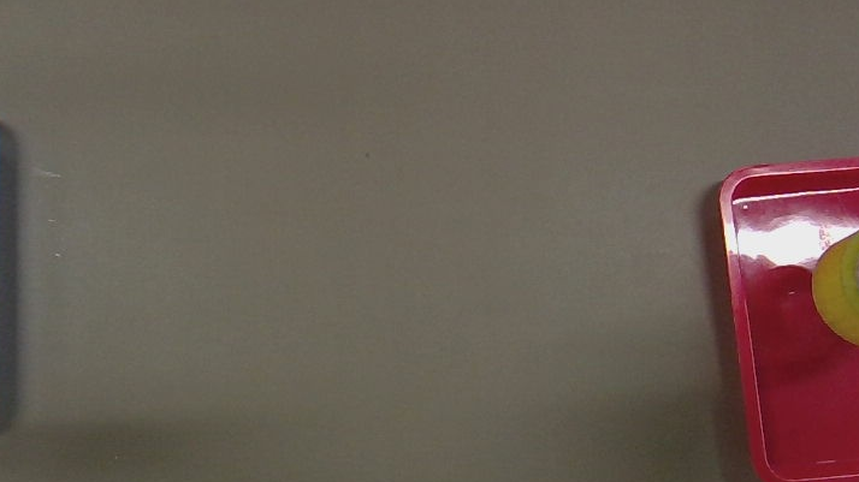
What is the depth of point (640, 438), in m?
0.844
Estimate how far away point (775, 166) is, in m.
0.857
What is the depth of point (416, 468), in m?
0.842
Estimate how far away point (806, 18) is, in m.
0.887
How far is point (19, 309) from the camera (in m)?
0.854
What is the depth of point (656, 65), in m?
0.884
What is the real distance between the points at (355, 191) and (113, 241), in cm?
26.2
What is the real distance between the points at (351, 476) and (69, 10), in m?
0.585
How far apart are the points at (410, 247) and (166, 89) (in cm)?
31.3
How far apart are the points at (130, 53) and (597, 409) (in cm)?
62.2
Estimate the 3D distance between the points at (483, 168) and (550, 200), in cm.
7.9
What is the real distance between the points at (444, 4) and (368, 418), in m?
0.454
